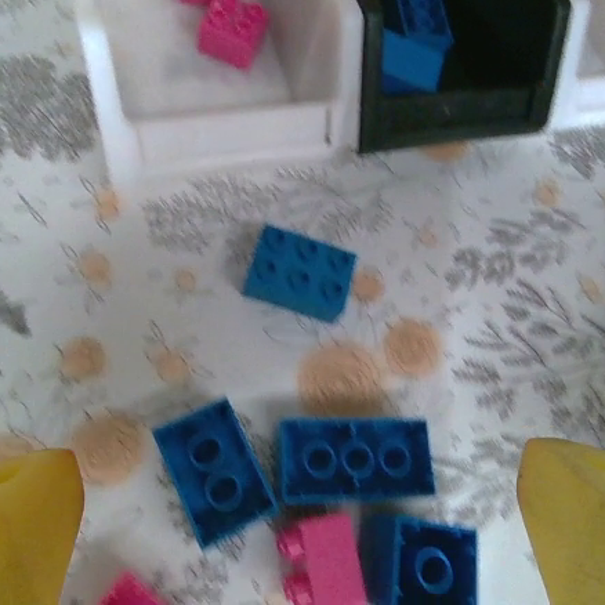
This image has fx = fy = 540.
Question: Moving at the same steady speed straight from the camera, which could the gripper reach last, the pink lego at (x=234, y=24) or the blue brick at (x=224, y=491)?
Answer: the pink lego

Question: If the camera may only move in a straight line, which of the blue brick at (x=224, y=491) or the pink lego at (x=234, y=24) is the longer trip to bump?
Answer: the pink lego

